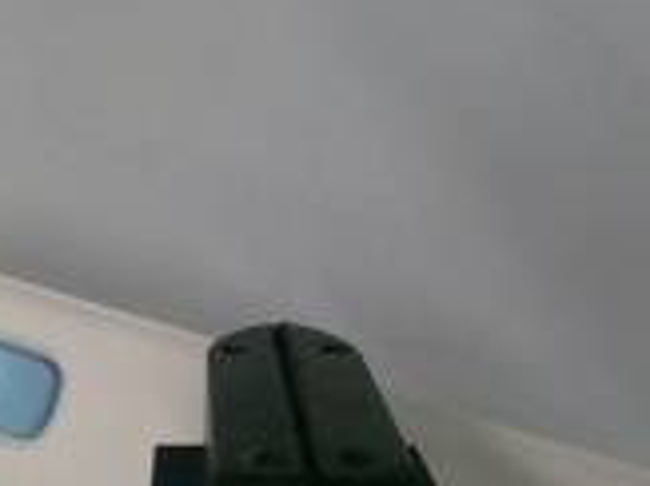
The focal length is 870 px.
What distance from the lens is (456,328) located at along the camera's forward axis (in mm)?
142

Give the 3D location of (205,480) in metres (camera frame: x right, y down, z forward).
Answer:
(-0.011, 0.022, 0.078)

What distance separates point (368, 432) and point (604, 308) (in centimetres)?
7.4

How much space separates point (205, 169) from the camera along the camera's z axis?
0.506ft

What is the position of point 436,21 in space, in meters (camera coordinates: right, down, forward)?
(0.018, -0.038, 0.159)

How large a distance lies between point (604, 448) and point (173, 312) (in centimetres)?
7.1

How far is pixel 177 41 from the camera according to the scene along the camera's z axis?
0.533 ft

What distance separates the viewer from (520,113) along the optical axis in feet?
0.501

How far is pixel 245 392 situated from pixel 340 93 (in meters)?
0.083

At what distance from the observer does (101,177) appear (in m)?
0.155

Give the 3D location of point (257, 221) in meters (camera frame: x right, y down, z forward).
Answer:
(-0.012, -0.004, 0.150)

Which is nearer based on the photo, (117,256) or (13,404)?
(13,404)

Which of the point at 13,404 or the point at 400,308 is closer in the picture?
the point at 13,404

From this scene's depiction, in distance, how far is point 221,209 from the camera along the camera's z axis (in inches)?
5.97

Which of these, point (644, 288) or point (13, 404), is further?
point (644, 288)

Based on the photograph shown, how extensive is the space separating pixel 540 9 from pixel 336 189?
46 mm

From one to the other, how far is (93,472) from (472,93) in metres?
0.089

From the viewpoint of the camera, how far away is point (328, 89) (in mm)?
157

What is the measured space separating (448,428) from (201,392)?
3.2 cm

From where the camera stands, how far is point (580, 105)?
6.00 inches

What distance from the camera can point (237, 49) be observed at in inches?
6.33
